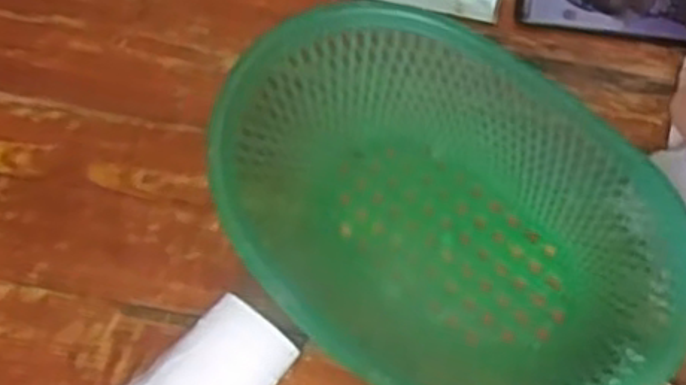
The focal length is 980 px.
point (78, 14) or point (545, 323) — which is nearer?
point (545, 323)

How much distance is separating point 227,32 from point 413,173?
17.4cm

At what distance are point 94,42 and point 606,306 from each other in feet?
1.29

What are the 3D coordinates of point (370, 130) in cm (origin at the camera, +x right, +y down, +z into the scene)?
(1.9, -4.0, 63.8)

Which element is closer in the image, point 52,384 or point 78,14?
point 52,384

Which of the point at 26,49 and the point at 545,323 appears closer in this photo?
the point at 545,323

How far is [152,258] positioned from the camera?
2.029 feet

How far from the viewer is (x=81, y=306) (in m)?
0.61

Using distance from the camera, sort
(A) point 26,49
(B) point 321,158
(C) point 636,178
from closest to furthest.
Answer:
(C) point 636,178
(B) point 321,158
(A) point 26,49

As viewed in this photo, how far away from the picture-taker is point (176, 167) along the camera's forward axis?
65.0cm

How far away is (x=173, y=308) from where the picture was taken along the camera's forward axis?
606 millimetres

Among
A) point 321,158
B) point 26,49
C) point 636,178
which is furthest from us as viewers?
point 26,49

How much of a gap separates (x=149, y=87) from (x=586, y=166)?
0.991 ft

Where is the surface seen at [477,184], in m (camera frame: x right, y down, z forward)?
(0.087, -0.005, 0.622)

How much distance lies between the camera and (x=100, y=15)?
28.16 inches

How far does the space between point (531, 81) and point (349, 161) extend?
128 mm

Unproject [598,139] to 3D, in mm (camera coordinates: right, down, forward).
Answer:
(155, -32, 578)

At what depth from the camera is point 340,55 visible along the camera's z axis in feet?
2.07

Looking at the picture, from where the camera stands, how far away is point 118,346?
1.963ft

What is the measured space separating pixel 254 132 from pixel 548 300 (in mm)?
208

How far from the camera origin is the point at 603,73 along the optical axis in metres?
0.66

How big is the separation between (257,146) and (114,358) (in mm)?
152

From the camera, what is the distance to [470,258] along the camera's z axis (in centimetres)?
59.9
